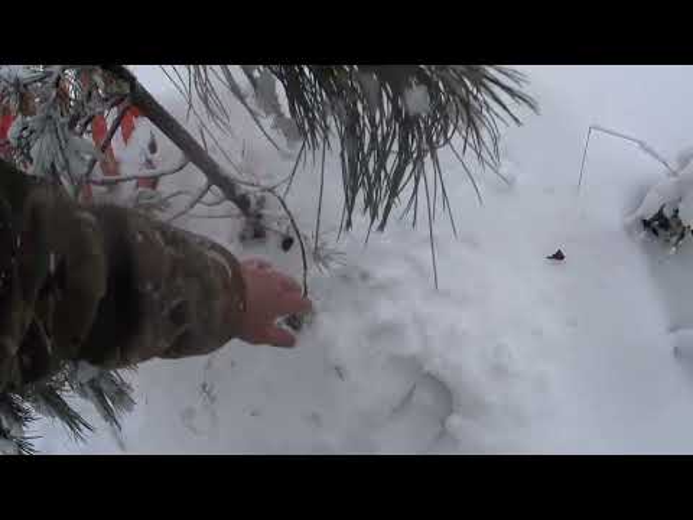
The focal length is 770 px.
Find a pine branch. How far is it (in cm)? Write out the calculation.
Location: (181, 137)
Edges: (111, 65), (250, 215)
Span in pixels = √((250 − 111)² + (215 − 65)²) = 205 px
Actual span ≈ 25.1 cm
Distance from the camera = focal length × actual span / span in pixels = 770 × 25.1 / 205 = 94.3 cm
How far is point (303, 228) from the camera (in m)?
1.11
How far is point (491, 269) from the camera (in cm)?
106.0
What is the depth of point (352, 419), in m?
1.06
